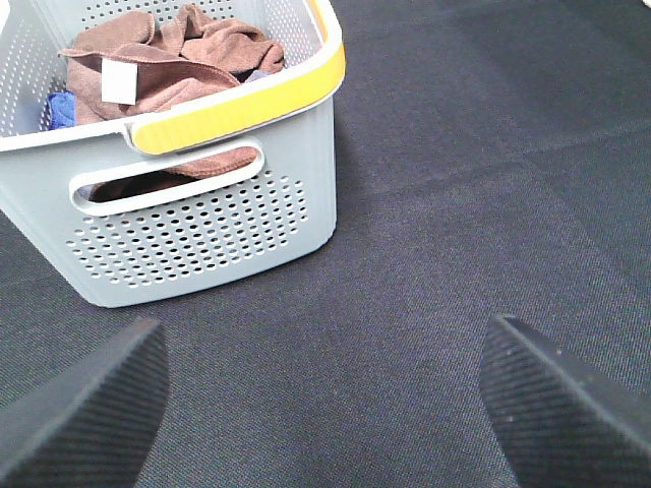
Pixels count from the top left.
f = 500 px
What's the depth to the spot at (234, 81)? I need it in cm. about 45.2 cm
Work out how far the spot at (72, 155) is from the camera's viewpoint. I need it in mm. about 283 mm
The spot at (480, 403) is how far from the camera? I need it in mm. about 355 mm
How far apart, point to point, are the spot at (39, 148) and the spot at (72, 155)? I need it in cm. about 1.6 cm
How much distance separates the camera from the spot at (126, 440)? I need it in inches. about 3.9 in
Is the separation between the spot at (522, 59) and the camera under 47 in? yep
